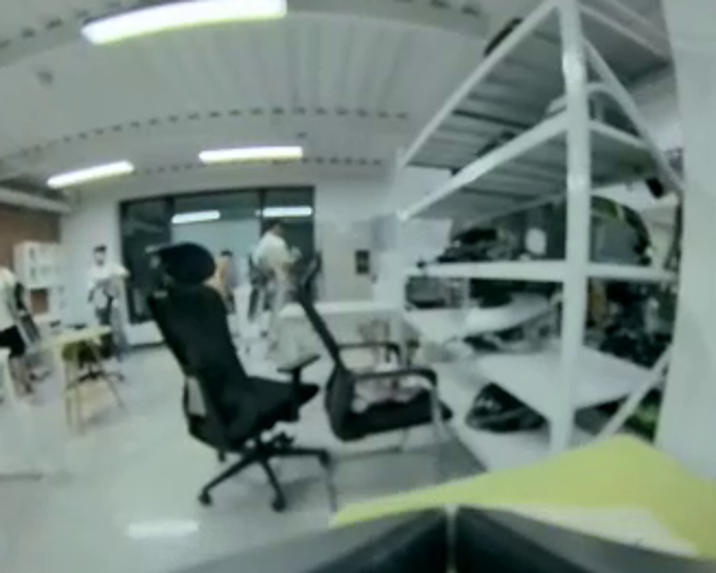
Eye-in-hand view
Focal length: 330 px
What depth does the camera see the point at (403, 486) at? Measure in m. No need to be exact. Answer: 1.4
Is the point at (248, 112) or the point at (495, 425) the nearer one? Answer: point at (495, 425)
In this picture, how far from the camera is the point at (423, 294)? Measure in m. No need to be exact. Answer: 5.4
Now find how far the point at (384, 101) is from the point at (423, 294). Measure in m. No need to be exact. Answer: 3.0
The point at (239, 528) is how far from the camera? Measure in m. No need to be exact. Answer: 1.2
